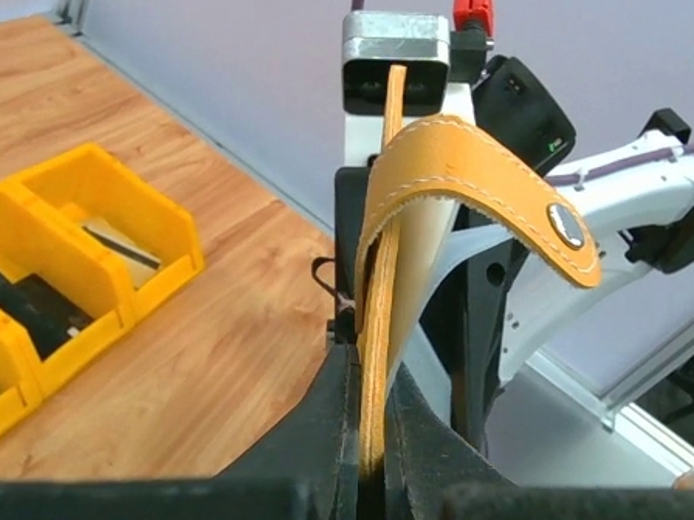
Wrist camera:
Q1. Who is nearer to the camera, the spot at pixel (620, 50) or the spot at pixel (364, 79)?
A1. the spot at pixel (364, 79)

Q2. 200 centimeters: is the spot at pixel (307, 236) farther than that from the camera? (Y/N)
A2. N

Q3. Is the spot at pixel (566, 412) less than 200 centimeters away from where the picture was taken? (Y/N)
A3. Y

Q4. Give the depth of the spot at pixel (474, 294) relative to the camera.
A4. roughly 27 centimeters

